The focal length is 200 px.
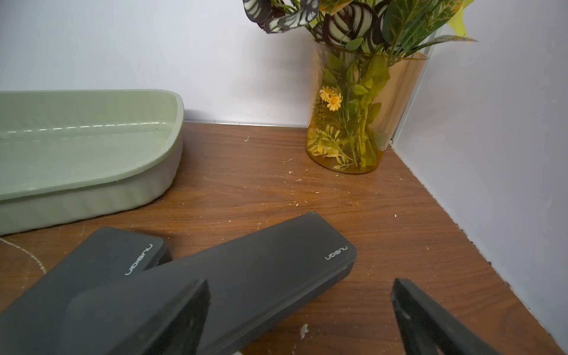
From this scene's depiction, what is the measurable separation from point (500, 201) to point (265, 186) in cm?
31.9

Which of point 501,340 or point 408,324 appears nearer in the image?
point 408,324

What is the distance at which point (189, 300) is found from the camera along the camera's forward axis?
7.9 cm

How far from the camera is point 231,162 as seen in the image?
340 millimetres

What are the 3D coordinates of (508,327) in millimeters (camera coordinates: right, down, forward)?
(193, 124, 175)

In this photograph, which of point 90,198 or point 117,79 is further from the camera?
point 117,79

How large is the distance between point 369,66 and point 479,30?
197mm

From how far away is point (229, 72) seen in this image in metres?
0.407

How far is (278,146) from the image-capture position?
1.283 ft

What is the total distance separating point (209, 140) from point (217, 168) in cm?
9.6

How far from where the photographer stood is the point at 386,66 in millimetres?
250

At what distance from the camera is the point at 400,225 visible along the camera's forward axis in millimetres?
258

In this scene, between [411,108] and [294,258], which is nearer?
[294,258]

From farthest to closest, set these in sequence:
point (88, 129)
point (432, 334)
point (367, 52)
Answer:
point (88, 129) → point (367, 52) → point (432, 334)

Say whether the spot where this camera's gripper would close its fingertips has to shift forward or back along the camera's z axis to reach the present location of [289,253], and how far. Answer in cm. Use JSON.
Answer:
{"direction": "forward", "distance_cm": 7.2}

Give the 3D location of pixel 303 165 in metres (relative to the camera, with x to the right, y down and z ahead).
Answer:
(0.023, -0.021, 0.348)

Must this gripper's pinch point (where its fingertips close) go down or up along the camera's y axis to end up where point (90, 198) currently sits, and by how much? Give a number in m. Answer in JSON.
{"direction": "up", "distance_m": 0.032}

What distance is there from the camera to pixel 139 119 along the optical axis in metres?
0.375

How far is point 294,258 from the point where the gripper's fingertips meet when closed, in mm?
70

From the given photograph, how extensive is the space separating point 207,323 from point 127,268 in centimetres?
9.3

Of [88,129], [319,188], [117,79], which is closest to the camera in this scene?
[319,188]

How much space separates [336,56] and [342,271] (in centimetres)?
23.9

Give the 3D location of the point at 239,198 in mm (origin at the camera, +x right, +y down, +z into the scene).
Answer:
(-70, 26, 275)

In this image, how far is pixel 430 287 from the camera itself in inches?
7.83

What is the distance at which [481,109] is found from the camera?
290 mm

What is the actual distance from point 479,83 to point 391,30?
0.600ft

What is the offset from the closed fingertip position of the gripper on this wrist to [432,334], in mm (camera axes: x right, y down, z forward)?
(50, 1, -24)
